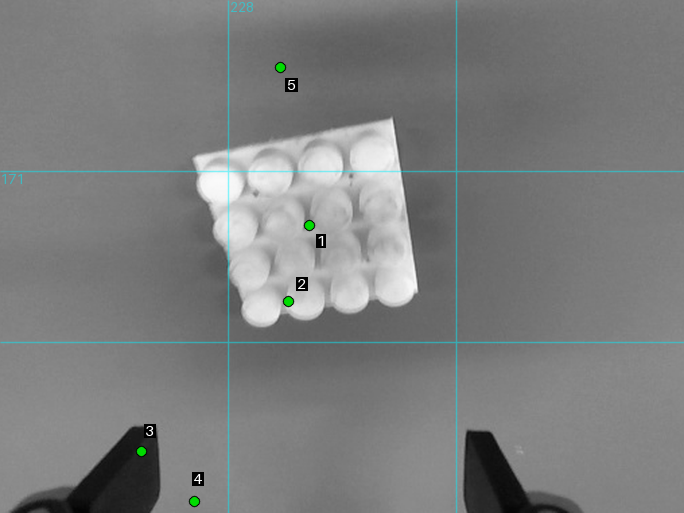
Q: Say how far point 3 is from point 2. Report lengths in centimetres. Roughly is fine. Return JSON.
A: {"result_cm": 23}
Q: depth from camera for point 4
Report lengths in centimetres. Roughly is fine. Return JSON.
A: {"result_cm": 50}
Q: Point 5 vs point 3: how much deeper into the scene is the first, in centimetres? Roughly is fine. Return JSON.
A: {"result_cm": 17}
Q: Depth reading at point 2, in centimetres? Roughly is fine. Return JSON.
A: {"result_cm": 37}
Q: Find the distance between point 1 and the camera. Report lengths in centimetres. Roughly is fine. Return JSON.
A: {"result_cm": 35}
